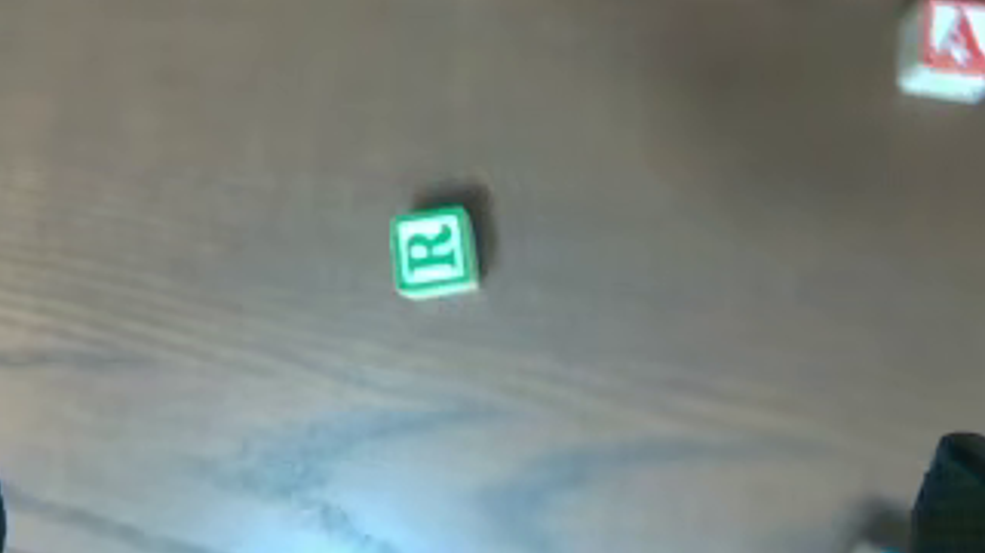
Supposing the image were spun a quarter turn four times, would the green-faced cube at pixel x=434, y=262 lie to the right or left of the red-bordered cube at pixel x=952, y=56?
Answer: Left.
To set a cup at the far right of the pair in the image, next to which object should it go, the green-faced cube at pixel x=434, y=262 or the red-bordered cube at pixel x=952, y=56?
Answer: The red-bordered cube.
